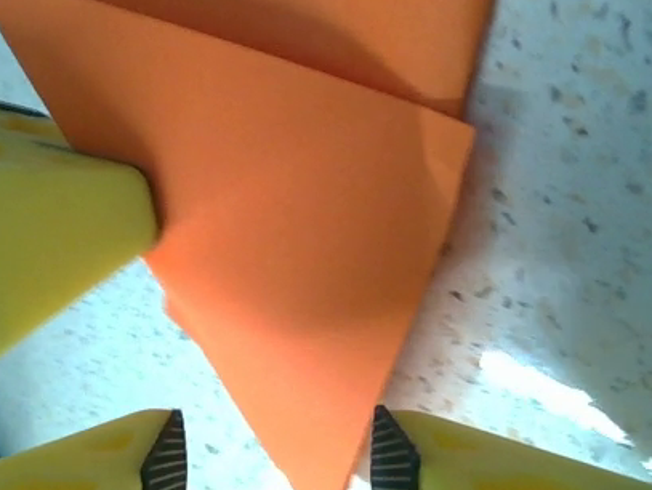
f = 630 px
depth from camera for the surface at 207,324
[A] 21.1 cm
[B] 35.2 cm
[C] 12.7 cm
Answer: C
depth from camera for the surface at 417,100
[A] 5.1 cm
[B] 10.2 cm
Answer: B
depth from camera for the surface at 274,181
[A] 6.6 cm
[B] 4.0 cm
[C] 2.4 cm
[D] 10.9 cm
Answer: D
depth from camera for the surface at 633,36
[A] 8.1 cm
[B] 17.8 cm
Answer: A
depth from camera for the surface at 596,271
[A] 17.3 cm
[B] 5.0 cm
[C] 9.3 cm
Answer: C
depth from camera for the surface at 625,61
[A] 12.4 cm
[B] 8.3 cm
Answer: B
